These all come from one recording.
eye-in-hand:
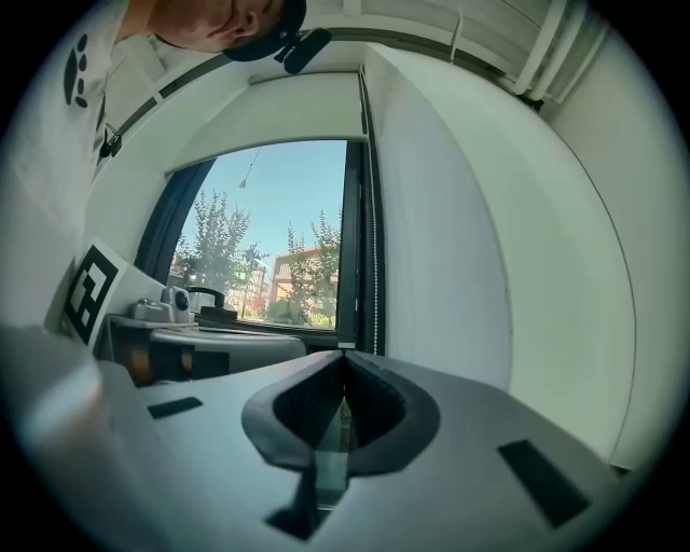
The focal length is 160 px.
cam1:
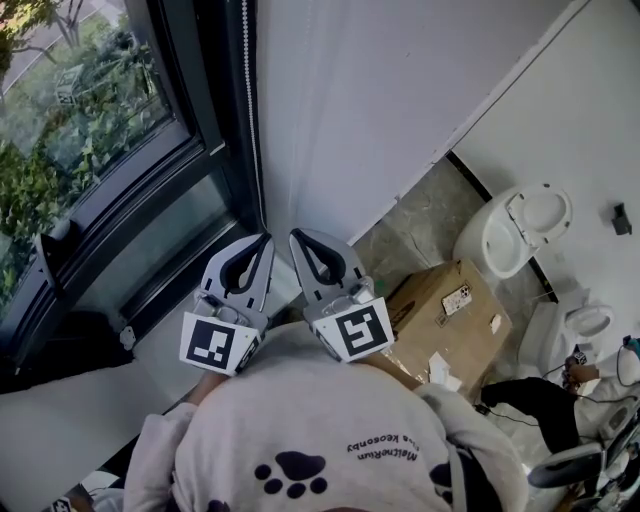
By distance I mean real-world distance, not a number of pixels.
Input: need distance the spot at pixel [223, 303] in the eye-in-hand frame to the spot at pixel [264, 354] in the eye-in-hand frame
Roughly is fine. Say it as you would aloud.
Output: Thirty-seven centimetres.
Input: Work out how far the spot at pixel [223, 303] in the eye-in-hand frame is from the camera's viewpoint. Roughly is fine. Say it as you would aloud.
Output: Thirty-five centimetres.
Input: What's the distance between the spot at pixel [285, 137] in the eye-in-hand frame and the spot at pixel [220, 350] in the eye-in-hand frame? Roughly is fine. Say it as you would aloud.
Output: Fifty-six centimetres.
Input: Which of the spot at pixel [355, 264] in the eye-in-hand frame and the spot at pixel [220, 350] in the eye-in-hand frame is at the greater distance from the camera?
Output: The spot at pixel [355, 264] in the eye-in-hand frame.
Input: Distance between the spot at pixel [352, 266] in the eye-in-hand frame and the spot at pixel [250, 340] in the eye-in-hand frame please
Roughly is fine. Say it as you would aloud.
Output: Twenty-six centimetres.
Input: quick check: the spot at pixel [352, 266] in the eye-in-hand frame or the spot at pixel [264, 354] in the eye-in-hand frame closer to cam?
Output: The spot at pixel [264, 354] in the eye-in-hand frame.
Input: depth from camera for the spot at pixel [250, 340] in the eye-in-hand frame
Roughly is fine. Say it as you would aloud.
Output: Nine centimetres.
